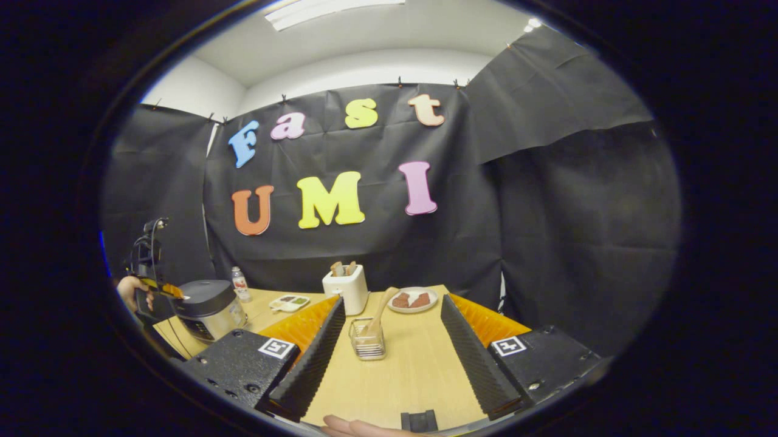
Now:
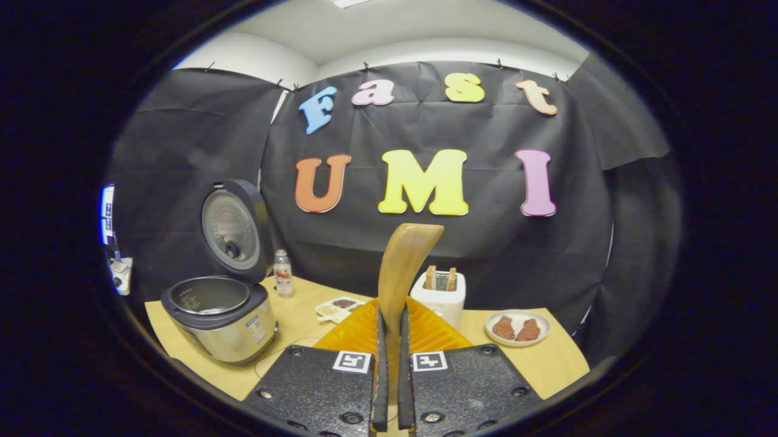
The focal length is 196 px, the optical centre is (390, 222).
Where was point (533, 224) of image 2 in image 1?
[418, 220]
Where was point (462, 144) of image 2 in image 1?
[357, 166]
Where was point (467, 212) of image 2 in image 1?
[364, 219]
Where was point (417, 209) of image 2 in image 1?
[327, 222]
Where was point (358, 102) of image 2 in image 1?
[276, 137]
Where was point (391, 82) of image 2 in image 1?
[302, 115]
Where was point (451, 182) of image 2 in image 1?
[350, 198]
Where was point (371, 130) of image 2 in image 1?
[287, 161]
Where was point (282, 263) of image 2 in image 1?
[238, 276]
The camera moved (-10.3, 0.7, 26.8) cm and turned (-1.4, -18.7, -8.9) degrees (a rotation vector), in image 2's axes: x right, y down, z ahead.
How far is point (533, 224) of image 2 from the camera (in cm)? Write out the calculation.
In image 1: (418, 220)
Lens distortion: too large to triangulate
Depth ≈ 62.7 cm
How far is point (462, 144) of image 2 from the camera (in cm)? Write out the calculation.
In image 1: (357, 166)
Lens distortion: too large to triangulate
Depth ≈ 73.7 cm
